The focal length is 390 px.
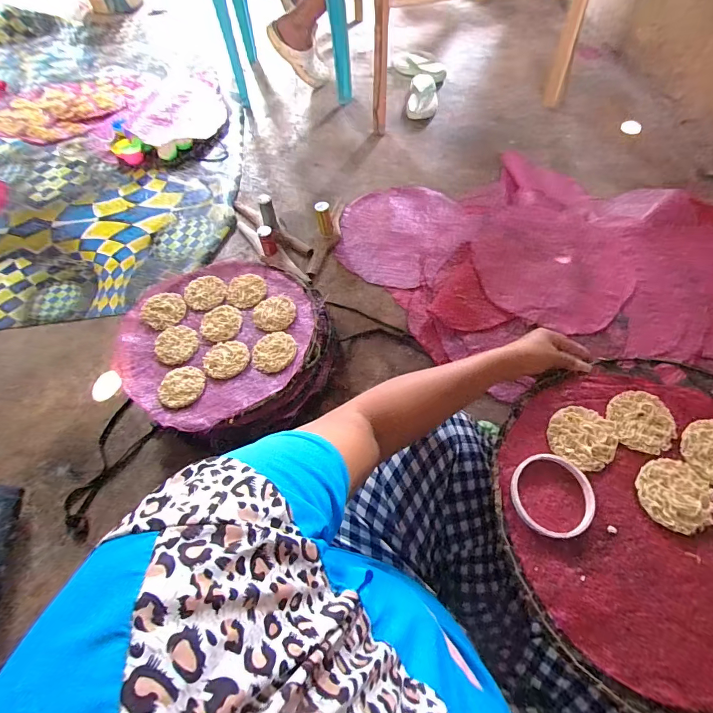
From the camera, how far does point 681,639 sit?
37.3cm

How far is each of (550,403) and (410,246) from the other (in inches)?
22.68

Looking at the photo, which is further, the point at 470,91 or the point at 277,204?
the point at 470,91

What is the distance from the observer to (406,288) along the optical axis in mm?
907

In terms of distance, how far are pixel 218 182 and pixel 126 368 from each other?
71.8 cm

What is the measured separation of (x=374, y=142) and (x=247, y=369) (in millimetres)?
908

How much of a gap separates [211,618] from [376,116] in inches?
52.83

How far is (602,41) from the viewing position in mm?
1357

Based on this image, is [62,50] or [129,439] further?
[62,50]

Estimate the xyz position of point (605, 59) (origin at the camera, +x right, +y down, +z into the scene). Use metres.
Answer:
(0.852, -1.016, 1.337)

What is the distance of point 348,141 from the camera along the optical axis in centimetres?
122.9

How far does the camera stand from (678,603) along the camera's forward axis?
0.390 meters

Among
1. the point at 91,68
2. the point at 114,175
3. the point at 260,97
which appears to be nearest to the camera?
the point at 114,175

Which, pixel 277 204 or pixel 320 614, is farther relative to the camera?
pixel 277 204

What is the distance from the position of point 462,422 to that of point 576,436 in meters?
0.138

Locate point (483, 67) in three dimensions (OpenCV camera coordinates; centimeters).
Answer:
(45.6, -104.0, 140.3)

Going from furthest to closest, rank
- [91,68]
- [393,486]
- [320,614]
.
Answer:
1. [91,68]
2. [393,486]
3. [320,614]

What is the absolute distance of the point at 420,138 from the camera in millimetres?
1215

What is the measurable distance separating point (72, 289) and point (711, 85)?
1737 millimetres

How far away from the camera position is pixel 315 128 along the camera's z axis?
1306mm

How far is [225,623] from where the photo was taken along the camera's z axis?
17.2 cm

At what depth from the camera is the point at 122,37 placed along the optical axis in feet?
5.874

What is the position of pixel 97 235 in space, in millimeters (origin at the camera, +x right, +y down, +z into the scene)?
(-718, -337, 1084)
